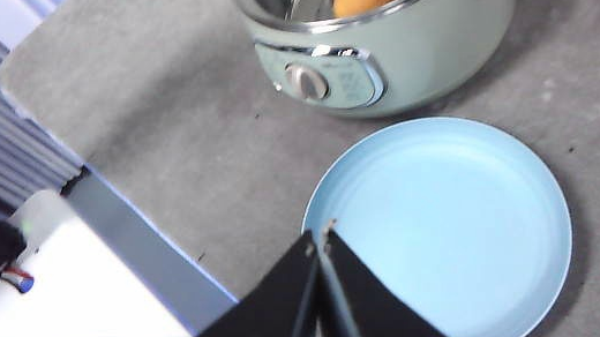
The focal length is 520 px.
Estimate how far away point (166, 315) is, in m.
0.47
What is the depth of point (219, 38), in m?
0.65
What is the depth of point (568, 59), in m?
0.46
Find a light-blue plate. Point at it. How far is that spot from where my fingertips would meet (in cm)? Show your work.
Where the fingertips would meet: pixel (319, 243), depth ≈ 13.4 cm
Light-blue plate: pixel (455, 214), depth ≈ 41.3 cm
Forward = object depth − fingertip depth = 41.3 − 13.4 = 27.9 cm
Right of the fingertips ≈ 10.8 cm
Down from the fingertips ≈ 3.1 cm
Distance = √(forward² + right² + down²) = √(27.9² + 10.8² + 3.1²) = 30.1 cm
